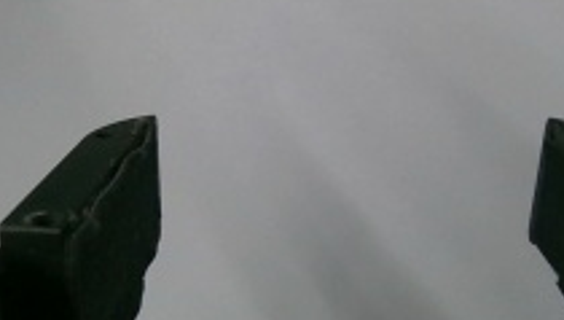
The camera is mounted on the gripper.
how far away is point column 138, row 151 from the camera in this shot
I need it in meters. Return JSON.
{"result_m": 0.091}

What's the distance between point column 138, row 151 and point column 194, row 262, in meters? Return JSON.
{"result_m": 0.095}

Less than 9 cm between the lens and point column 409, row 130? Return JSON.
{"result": false}

